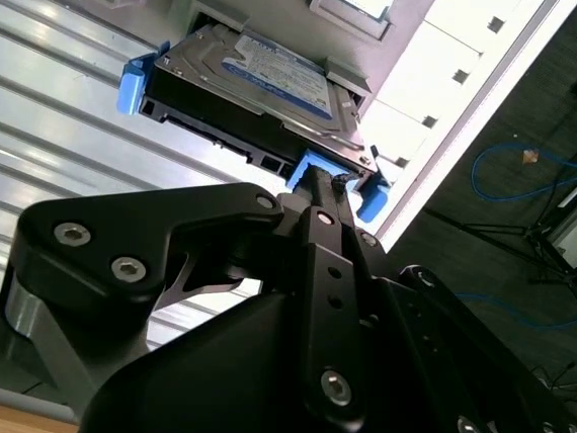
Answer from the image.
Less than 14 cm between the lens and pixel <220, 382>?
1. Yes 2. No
1
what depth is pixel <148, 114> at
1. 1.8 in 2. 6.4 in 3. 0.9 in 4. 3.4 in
2
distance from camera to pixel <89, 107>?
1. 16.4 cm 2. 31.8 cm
2
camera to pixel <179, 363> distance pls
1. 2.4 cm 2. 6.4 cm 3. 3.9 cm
2
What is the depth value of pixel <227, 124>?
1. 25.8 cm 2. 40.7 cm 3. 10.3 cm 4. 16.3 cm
4
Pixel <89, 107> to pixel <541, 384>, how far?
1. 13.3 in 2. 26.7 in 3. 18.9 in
1
